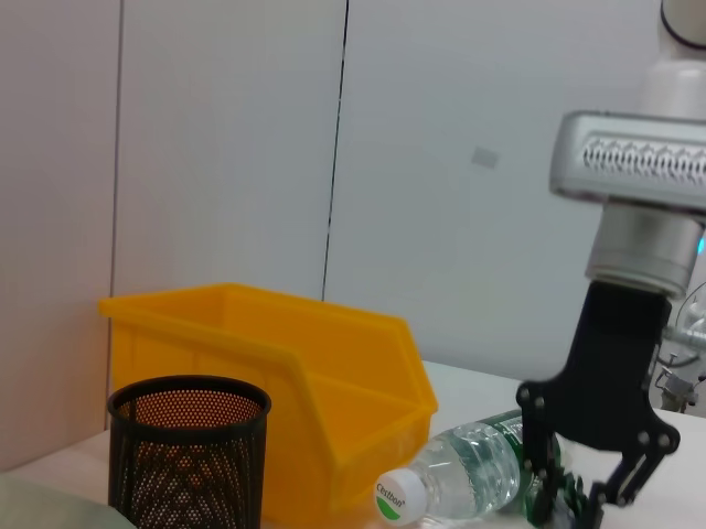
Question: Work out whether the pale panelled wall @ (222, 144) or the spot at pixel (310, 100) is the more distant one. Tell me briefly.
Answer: the spot at pixel (310, 100)

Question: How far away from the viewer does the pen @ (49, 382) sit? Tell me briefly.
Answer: I'd need a view that shows the pen, and this one doesn't.

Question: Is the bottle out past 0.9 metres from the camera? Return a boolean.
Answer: false

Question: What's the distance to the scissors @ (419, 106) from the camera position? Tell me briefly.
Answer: This photo doesn't show any scissors.

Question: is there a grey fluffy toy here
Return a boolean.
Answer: false

